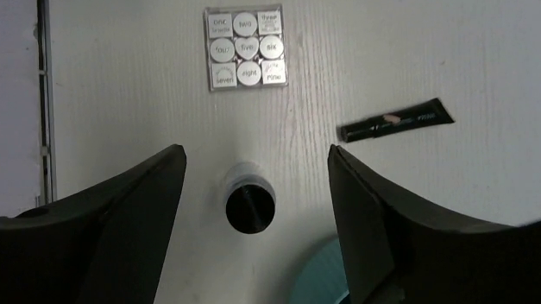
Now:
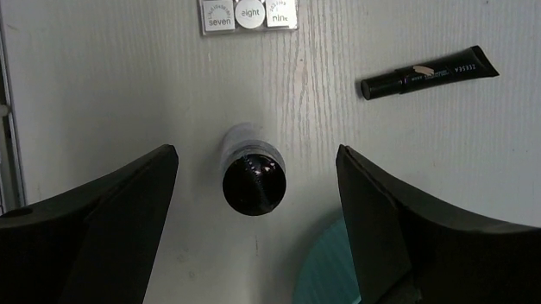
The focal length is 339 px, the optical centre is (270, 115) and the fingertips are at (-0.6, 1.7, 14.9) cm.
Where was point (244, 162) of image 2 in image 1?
[242, 190]
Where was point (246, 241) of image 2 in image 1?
[244, 268]
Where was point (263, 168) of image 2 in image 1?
[258, 195]
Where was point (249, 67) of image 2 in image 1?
[248, 116]
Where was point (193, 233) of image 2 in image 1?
[198, 258]
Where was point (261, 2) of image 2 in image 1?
[258, 64]
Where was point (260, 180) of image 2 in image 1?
[255, 204]
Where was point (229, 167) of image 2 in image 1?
[230, 196]
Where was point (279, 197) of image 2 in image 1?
[270, 218]
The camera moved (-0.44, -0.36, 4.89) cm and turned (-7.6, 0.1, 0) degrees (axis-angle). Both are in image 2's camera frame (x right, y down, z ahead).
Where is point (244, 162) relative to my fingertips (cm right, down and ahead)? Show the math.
Match in image 1: (242, 190)
Lens distortion: small
Corrected for the turn = (242, 190) rotated by (7.6, -0.1, 0) degrees = (242, 144)
Parallax in y = 144 - 162 = -18 px
Pixels from centre = 144 - 115 = 29 px
Depth = (focal length * move down - pixels from centre * move ahead) / parallax = (339 * (-0.36) - 29 * 4.89) / (-18) = (-122.04 - 141.81) / (-18) = -263.85 / (-18) = 14.7 cm
Right of the camera = (x - centre x) * depth / focal length = (244 - 270) * 14.7 / 339 = -1.1 cm
Down from the camera = (y - centre y) * depth / focal length = (162 - 115) * 14.7 / 339 = 2.0 cm
From the fingertips = (right, down, depth) - fingertips = (-1.1, 2.0, 14.7) - (-0.6, 1.7, 14.9) = (-0.5, 0.3, -0.2) cm
Between the fingers? yes
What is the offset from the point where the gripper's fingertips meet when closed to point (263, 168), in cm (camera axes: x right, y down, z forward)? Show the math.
Match in image 1: (258, 195)
Lens distortion: small
Corrected for the turn = (258, 195) rotated by (7.6, -0.1, 0) degrees = (258, 149)
Parallax in y = 149 - 168 = -19 px
Pixels from centre = 149 - 115 = 34 px
Depth = (focal length * move down - pixels from centre * move ahead) / parallax = (339 * (-0.36) - 34 * 4.89) / (-19) = (-122.04 - 166.26) / (-19) = -288.3 / (-19) = 15.2 cm
Right of the camera = (x - centre x) * depth / focal length = (263 - 270) * 15.2 / 339 = -0.3 cm
Down from the camera = (y - centre y) * depth / focal length = (168 - 115) * 15.2 / 339 = 2.4 cm
From the fingertips = (right, down, depth) - fingertips = (-0.3, 2.4, 15.2) - (-0.6, 1.7, 14.9) = (0.3, 0.7, 0.3) cm
Between the fingers? yes
